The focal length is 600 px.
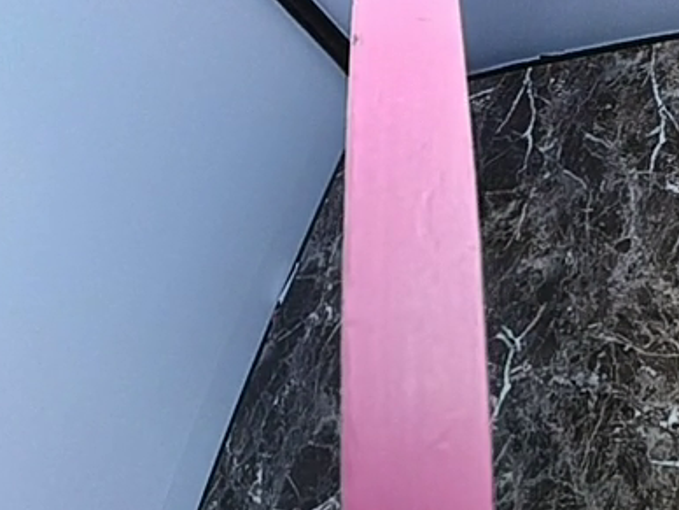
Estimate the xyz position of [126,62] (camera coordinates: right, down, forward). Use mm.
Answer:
(-273, -245, 709)

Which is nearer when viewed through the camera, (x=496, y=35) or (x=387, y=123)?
(x=387, y=123)

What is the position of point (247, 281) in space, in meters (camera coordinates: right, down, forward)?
(-0.127, 0.035, 0.822)

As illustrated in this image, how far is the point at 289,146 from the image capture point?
0.89 metres

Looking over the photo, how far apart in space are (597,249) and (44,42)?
0.66m

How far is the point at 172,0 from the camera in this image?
0.76m

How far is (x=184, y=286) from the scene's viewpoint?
757mm

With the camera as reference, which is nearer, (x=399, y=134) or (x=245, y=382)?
(x=399, y=134)

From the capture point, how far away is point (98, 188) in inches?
26.90

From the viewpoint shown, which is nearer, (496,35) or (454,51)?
(454,51)

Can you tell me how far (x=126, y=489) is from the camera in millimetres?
674

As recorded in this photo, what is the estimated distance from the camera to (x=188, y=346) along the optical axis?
0.75 metres

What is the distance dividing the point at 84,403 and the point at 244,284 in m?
0.27

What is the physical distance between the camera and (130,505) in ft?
2.21

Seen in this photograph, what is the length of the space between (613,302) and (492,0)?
18.95 inches

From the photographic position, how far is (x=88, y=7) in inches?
26.40

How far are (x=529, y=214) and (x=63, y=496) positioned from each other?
2.034 feet
